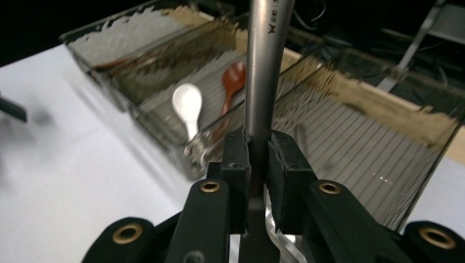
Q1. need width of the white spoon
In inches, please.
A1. That'd be about 1.3 inches.

